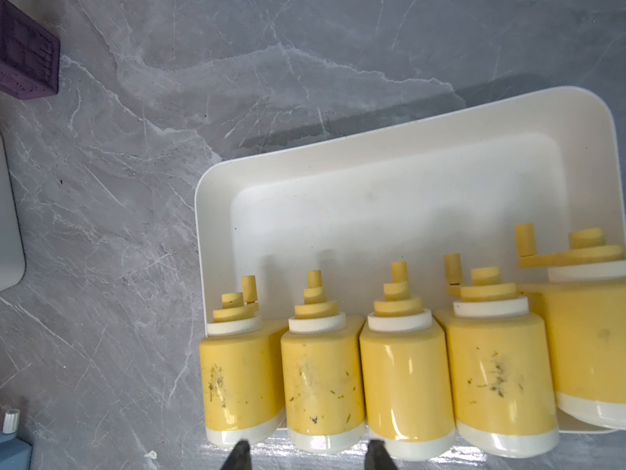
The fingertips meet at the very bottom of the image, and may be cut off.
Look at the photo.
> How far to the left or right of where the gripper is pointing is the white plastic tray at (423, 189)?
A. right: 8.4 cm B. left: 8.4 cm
A
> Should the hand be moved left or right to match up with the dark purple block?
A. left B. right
A
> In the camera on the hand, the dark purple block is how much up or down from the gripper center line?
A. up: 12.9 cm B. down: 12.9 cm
A
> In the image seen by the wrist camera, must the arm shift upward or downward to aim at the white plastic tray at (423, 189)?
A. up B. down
A
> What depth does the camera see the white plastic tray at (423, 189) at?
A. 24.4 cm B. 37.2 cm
A
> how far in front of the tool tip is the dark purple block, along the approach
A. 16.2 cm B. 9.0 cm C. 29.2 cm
C
